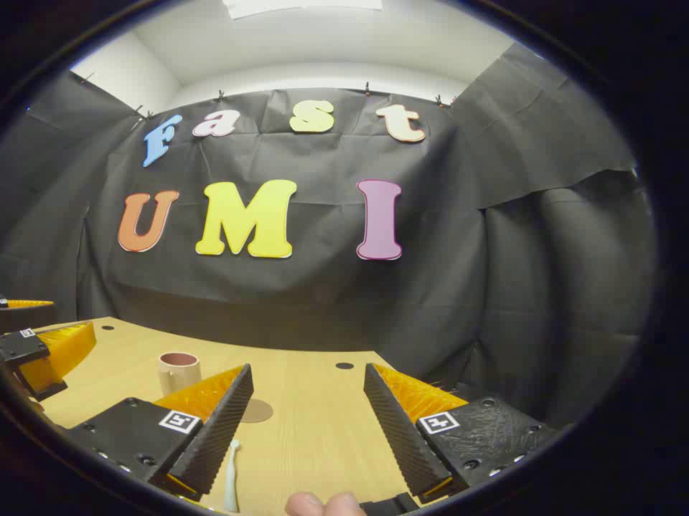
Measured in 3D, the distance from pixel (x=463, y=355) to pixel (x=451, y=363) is 5.4 cm.
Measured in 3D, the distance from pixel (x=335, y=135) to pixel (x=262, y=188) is 43.3 cm.
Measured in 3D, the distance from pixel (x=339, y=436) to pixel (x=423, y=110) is 142.7 cm.
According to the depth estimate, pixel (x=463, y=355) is 69.9 cm from the camera.
